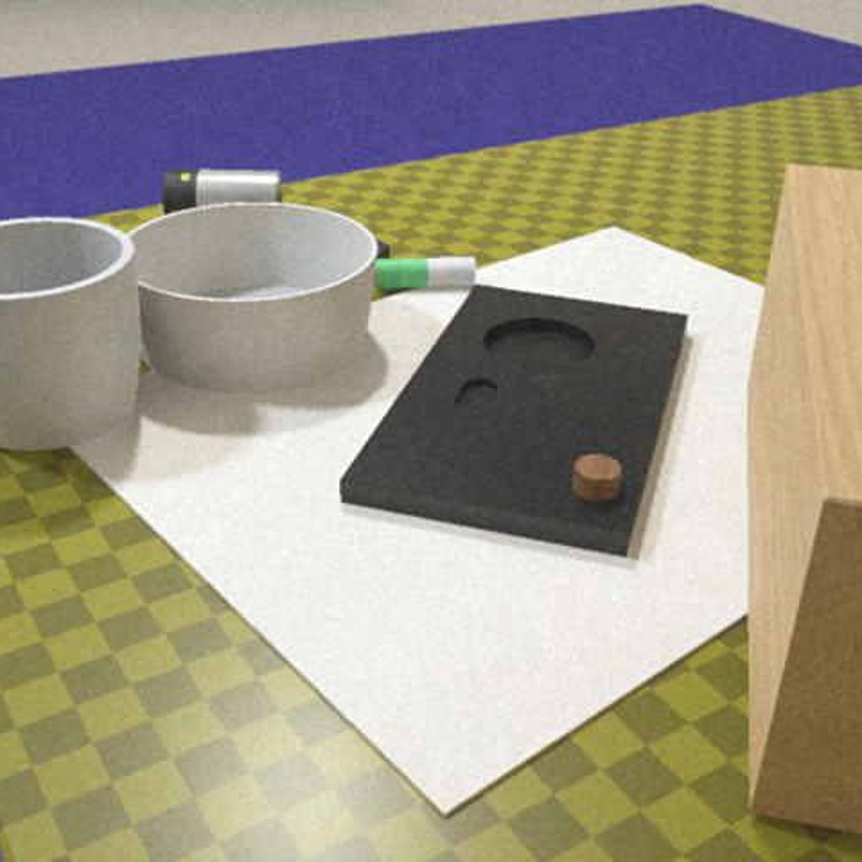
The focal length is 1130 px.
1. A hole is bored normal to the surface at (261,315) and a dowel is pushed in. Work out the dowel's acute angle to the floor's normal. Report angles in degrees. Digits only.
86
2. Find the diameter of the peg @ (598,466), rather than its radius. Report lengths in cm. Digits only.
1.6
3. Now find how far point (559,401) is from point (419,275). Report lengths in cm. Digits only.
14.0
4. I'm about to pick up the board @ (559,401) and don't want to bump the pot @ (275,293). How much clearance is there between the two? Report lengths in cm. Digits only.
3.2
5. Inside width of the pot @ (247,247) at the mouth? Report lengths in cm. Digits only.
10.9
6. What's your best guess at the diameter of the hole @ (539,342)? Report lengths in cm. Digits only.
5.0
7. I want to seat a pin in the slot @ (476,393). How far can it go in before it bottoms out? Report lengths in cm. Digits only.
0.3
